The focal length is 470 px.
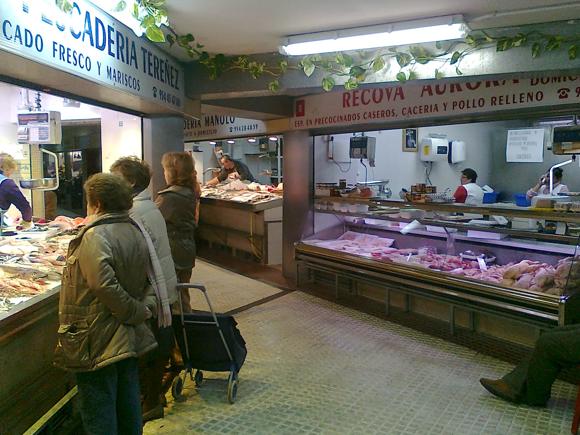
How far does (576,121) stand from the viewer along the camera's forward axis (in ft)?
15.3

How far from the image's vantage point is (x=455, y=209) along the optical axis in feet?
16.7

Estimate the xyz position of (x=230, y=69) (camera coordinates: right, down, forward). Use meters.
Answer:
(-0.66, -1.63, 5.21)

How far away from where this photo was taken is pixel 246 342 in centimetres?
481

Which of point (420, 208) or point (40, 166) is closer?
point (420, 208)

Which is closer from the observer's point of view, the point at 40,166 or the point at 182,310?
the point at 182,310

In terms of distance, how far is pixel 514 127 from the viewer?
19.4 ft

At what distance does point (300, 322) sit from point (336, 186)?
8.23 ft

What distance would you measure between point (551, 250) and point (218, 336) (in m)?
3.41

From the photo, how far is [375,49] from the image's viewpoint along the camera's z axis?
4.71 m

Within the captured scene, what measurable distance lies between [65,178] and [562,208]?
21.7ft

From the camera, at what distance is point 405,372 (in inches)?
162

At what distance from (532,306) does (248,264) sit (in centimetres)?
543

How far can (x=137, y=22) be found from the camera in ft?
11.5

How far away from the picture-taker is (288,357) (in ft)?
14.5

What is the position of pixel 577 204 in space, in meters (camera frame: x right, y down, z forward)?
(2.56, -0.11, 4.27)

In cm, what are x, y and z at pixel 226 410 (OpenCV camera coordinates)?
(-47, 141, 346)

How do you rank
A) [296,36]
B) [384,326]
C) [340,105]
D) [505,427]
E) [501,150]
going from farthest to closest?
[501,150], [340,105], [384,326], [296,36], [505,427]

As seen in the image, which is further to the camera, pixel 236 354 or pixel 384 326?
pixel 384 326

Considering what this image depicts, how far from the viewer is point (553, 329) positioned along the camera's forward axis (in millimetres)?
3589

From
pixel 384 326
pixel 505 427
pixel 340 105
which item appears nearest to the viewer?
pixel 505 427

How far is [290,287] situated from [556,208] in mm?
3731

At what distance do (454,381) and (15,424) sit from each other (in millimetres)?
3198
